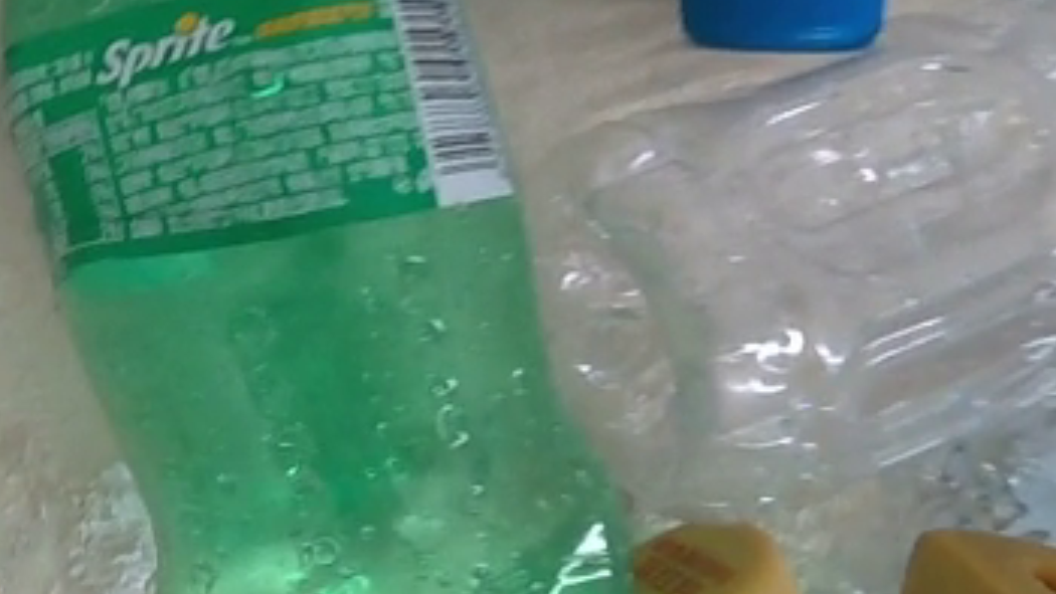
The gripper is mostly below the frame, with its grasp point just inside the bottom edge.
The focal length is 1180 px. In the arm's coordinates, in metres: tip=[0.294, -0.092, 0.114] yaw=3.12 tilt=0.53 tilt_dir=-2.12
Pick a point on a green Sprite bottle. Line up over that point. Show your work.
Green Sprite bottle: at (276, 351)
Spot straight below the gripper: (338, 465)
Gap right in the image ≈ -0.006 m
Gap up in the image ≈ 0.012 m
Image right, in the arm's axes = (cos(yaw), sin(yaw)) = (cos(3.12), sin(3.12)) = (-1.000, 0.022)
Image up, in the arm's axes = (-sin(yaw), cos(yaw)) = (-0.022, -1.000)
Move = gap right × image right + gap up × image up = -0.006 × (-1.000, 0.022) + 0.012 × (-0.022, -1.000) = (0.006, -0.012) m
New position = tip + move = (0.294, -0.092) + (0.006, -0.012) = (0.300, -0.104) m
Distance to move = √(0.006² + (-0.012)²) = 0.013 m
Lined up already (within 0.02 m)? 0.013 < 0.02, so yes
